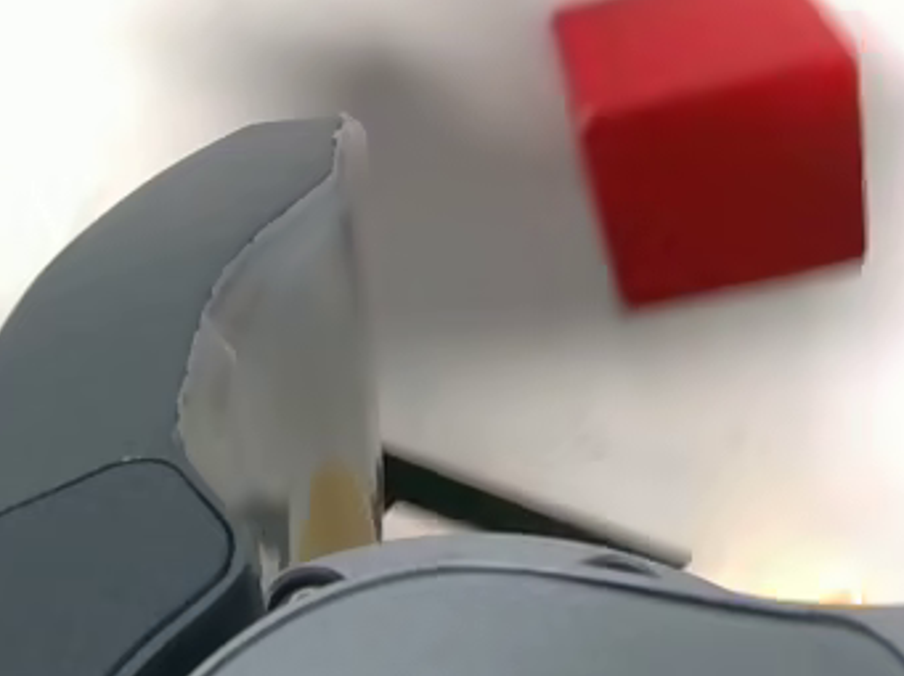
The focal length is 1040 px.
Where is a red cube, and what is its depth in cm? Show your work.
Position in the image: (714, 83)
Edge pixels: (585, 158), (856, 97)
Size in pixels = √((856 − 585)² + (158 − 97)²) = 278 px
True size ≈ 3.9 cm
Distance = focal length × true size ÷ size in pixels = 1040 × 3.9 ÷ 278 = 14.6 cm
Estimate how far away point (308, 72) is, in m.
0.194
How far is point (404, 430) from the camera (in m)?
0.246
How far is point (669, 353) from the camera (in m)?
0.231
